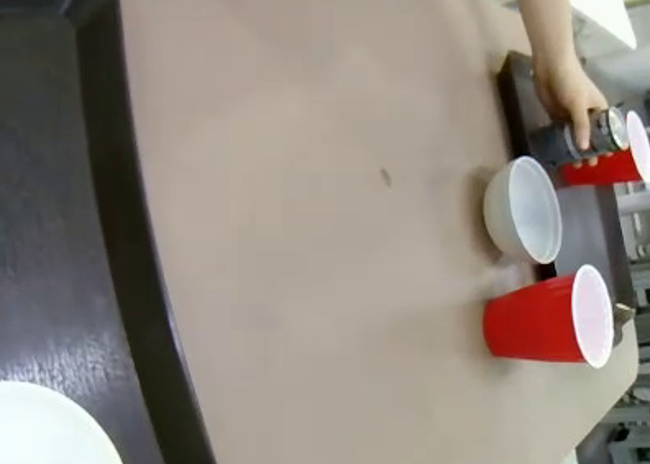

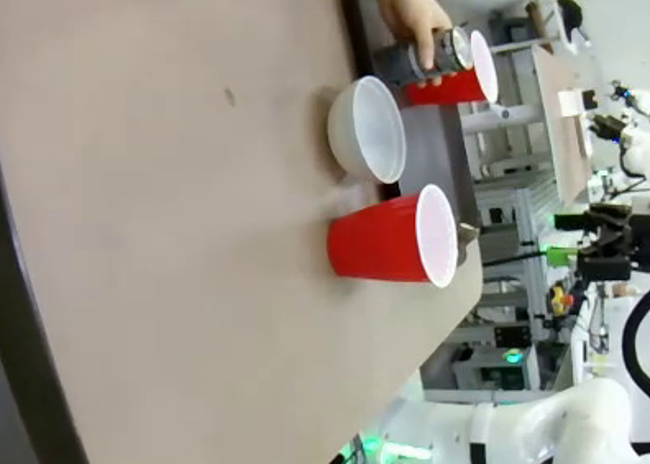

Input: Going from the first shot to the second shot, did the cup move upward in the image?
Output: Yes.
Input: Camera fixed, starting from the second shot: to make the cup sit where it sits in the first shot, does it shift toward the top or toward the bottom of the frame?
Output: Toward the bottom.
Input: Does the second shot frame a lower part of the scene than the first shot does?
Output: Yes.
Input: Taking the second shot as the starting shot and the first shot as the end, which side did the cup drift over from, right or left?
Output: Left.
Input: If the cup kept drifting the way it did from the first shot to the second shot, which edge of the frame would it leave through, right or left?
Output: Left.
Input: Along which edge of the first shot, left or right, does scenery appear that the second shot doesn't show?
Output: Left.
